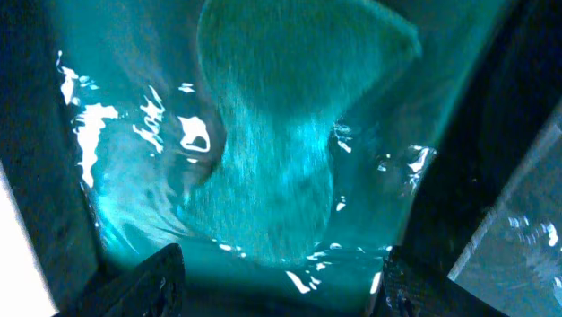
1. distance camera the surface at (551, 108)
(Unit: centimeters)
About 12 cm.
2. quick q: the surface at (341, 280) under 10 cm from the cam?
No.
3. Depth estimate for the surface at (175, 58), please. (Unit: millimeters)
About 123 mm.
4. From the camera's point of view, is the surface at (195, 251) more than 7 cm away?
Yes.
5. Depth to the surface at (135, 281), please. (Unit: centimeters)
About 7 cm.
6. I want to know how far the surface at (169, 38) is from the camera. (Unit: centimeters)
About 12 cm.
